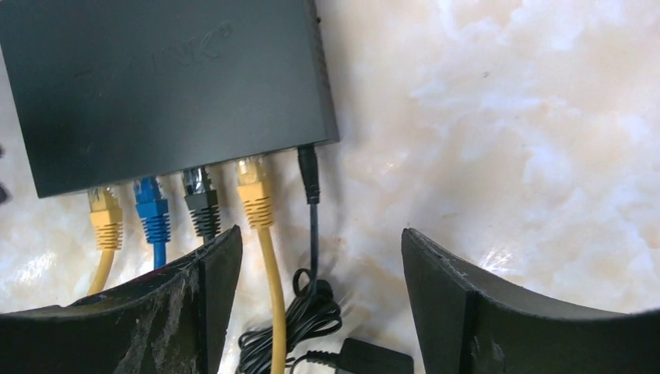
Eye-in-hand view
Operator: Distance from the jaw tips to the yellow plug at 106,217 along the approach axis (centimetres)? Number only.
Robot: 2.2
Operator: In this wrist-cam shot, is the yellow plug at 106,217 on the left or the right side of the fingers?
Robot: left
